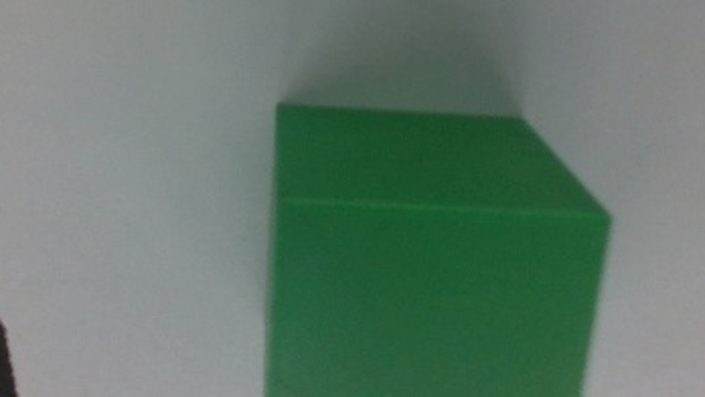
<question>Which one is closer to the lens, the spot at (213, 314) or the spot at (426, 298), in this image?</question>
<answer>Should be the spot at (426, 298).</answer>
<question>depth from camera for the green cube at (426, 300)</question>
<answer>Approximately 140 millimeters.</answer>
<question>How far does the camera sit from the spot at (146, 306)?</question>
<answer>The spot at (146, 306) sits about 188 millimeters away.</answer>
